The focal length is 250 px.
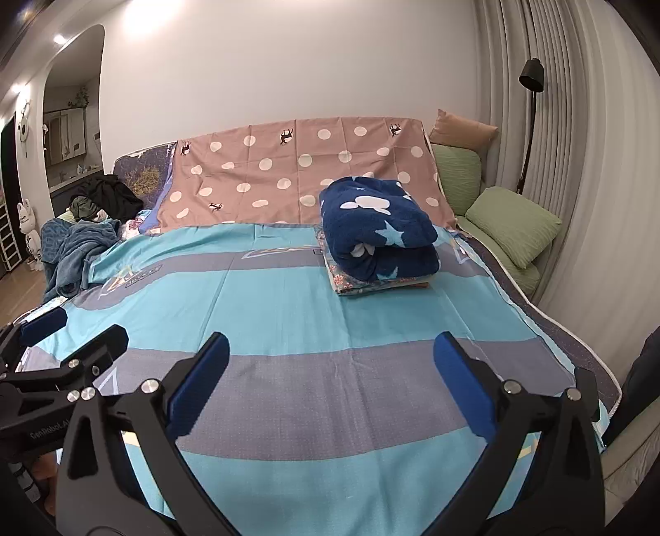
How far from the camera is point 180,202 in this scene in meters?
1.07

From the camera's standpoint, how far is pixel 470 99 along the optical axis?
122.3 cm

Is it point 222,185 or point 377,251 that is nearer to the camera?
point 377,251

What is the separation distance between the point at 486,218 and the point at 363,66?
1.09 meters

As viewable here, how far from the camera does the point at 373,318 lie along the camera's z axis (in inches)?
16.92

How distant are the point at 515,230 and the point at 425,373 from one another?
0.90 metres

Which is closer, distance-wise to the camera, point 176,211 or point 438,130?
point 176,211

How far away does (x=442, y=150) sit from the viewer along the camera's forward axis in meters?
1.23

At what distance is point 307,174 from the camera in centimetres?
116.8

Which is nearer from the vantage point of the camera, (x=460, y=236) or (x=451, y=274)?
(x=451, y=274)

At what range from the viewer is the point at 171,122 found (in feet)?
3.85

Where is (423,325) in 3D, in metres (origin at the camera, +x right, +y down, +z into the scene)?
(0.164, 0.109, 0.418)

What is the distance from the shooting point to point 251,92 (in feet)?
3.84

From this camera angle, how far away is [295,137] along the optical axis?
3.940ft

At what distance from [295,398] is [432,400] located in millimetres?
181

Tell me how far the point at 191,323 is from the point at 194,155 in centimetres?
115.2

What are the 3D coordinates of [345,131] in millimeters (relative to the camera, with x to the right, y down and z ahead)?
(78, -694, 1215)

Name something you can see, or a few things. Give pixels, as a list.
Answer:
- curtain (569, 103)
